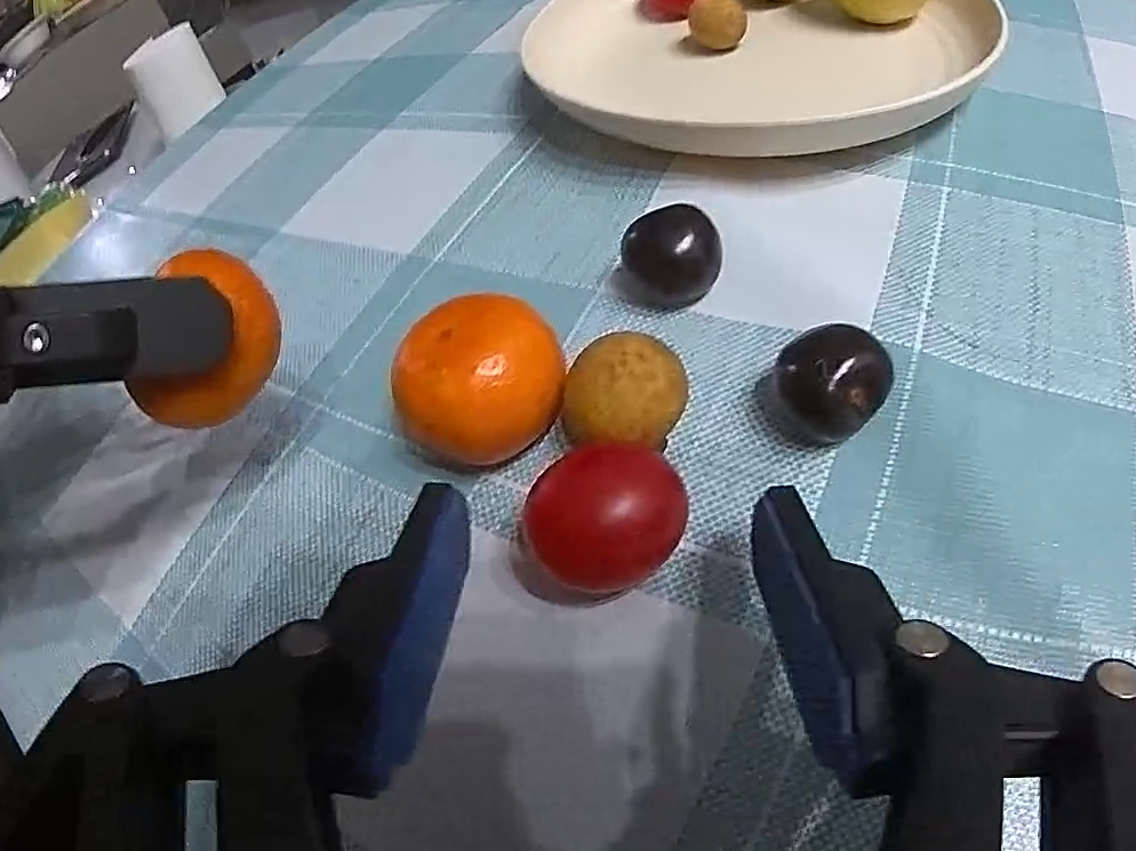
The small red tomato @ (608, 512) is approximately 3.0cm in width.
